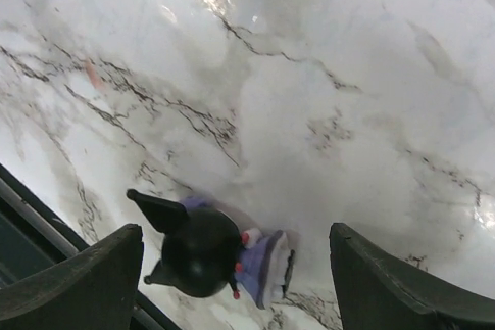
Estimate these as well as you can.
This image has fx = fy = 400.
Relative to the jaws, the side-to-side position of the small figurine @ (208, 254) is 10 mm left.
